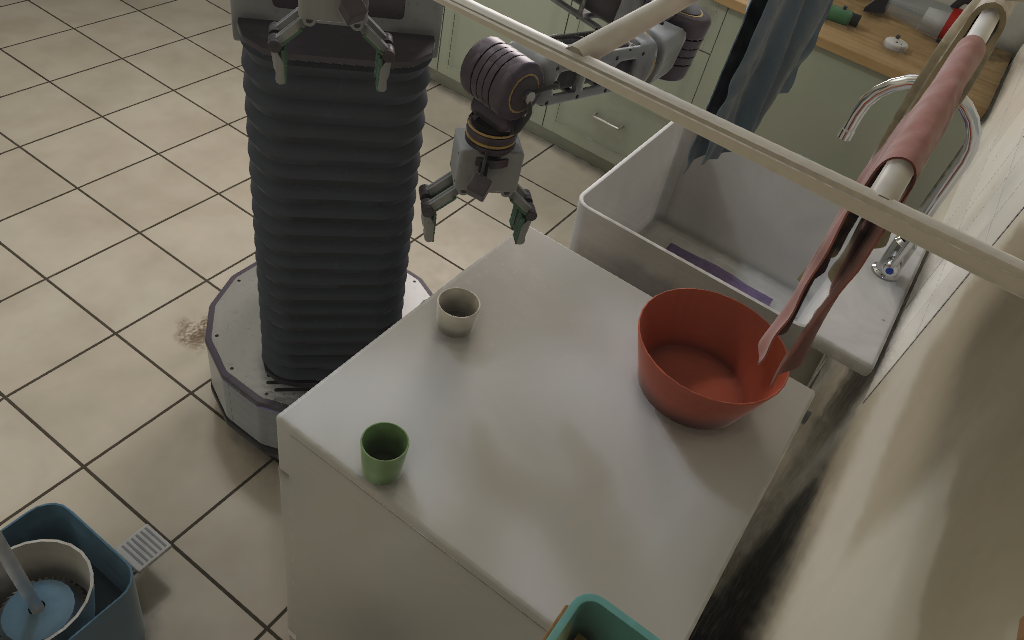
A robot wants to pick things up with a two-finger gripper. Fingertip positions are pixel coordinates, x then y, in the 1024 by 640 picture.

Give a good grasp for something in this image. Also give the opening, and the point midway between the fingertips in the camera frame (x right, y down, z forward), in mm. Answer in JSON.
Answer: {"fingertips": [[351, 474], [415, 471]], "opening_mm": 78, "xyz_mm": [-157, 188, 930]}

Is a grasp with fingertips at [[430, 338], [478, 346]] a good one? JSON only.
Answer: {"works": false, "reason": "misses"}

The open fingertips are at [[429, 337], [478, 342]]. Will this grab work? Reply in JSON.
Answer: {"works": false, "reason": "slips"}

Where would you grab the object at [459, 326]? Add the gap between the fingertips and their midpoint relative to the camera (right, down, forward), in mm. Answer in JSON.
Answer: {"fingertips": [[430, 325], [480, 331]], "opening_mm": 75, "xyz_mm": [-85, 13, 1137]}

